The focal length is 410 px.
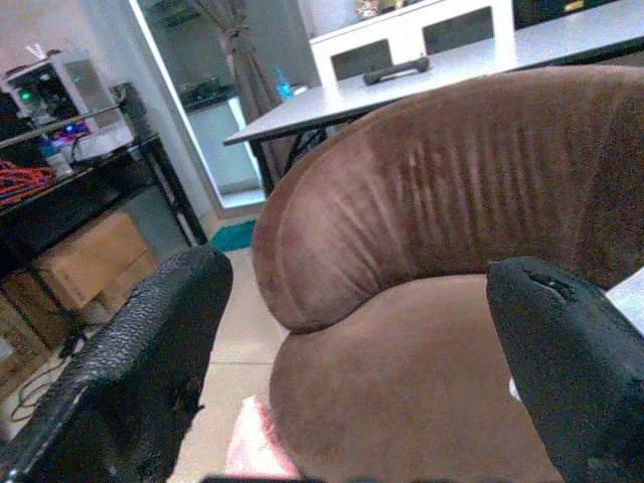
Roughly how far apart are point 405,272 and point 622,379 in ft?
2.78

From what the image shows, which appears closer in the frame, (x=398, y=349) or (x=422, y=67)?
(x=398, y=349)

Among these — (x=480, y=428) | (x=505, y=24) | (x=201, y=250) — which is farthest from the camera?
(x=505, y=24)

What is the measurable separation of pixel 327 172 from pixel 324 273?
20.8 centimetres

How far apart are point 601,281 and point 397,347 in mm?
367

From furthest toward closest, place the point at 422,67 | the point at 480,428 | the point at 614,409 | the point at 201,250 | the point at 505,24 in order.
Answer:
the point at 505,24
the point at 422,67
the point at 480,428
the point at 201,250
the point at 614,409

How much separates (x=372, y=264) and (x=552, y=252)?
0.34 meters

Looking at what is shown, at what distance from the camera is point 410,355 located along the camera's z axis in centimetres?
67.1

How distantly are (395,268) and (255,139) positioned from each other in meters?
0.55

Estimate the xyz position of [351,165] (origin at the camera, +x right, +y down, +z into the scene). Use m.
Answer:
(0.054, -0.157, 0.859)

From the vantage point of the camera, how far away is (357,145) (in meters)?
0.87

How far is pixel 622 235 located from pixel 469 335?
28.3cm

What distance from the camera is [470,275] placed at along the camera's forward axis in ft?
2.81

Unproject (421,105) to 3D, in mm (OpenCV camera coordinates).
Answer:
(198, -283, 855)

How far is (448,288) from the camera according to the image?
830mm

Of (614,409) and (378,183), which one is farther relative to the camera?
(378,183)

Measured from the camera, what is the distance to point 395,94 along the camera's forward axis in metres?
1.01

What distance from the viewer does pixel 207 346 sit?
85mm

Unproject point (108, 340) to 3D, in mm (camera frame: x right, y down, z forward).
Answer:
(-33, 15, 63)

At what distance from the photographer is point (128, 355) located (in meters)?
0.06

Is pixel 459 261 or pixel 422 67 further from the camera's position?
pixel 422 67

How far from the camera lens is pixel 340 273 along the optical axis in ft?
2.75

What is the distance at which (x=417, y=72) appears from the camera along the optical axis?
1.20 meters
